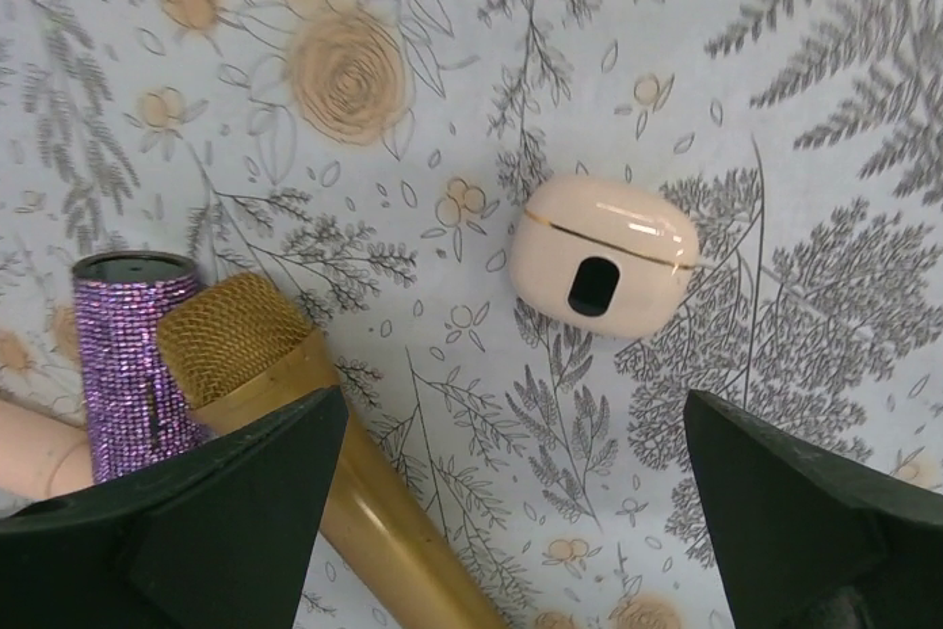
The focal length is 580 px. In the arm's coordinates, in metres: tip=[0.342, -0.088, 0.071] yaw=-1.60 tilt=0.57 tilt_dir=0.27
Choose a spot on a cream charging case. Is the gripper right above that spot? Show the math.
Cream charging case: at (604, 244)
Going straight down, the gripper lands at: (546, 331)
Error right in the picture ~ 0.020 m
Error up in the picture ~ 0.037 m
Picture right, in the arm's axes = (cos(yaw), sin(yaw)) = (cos(-1.60), sin(-1.60)) = (-0.029, -1.000)
Picture up, in the arm's axes = (-sin(yaw), cos(yaw)) = (1.000, -0.029)
Move = error right * picture right + error up * picture up = 0.020 * (-0.029, -1.000) + 0.037 * (1.000, -0.029) = (0.036, -0.021) m
Goal = tip + move = (0.342, -0.088) + (0.036, -0.021) = (0.378, -0.109) m
Length of the move = sqrt(0.036**2 + (-0.021)**2) = 0.042 m
Lined up (within 0.02 m)? 0.042 >= 0.02, so no
